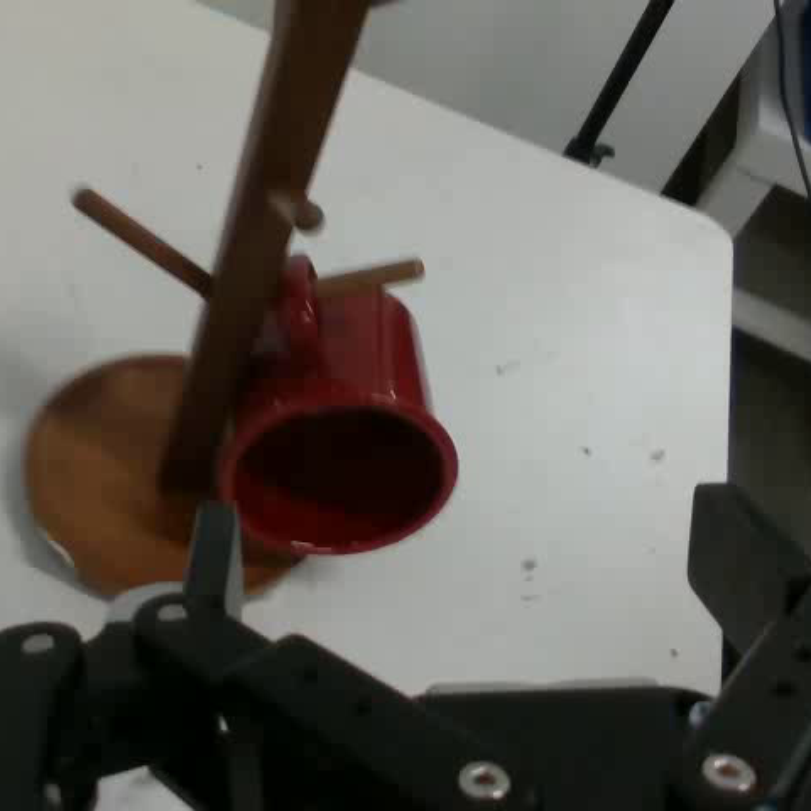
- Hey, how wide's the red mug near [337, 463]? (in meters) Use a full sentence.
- Side to side, the width of the red mug near [337, 463] is about 0.091 meters.
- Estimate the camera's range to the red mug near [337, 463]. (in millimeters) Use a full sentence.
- The depth of the red mug near [337, 463] is 478 millimeters.
